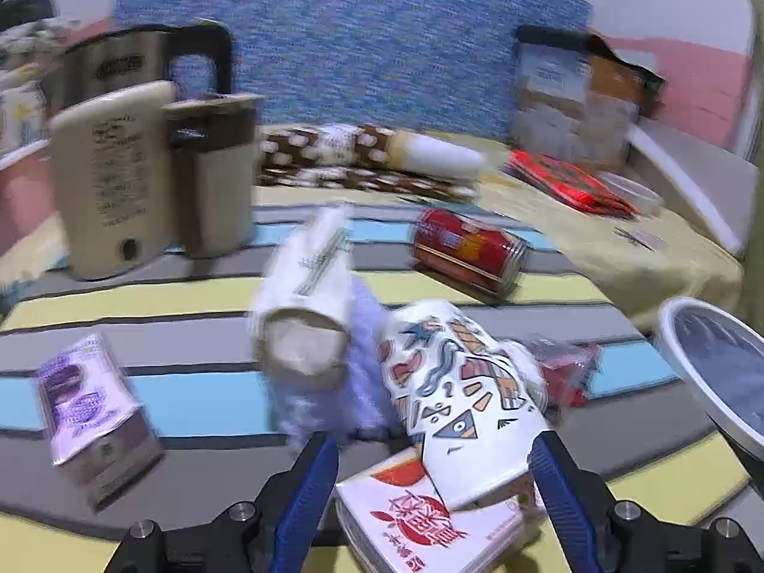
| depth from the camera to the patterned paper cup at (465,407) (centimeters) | 12.8 |
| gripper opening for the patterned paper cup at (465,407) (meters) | 0.049 |
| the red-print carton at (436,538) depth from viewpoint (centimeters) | 10.3 |
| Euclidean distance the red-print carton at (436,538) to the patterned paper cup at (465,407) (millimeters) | 47 |
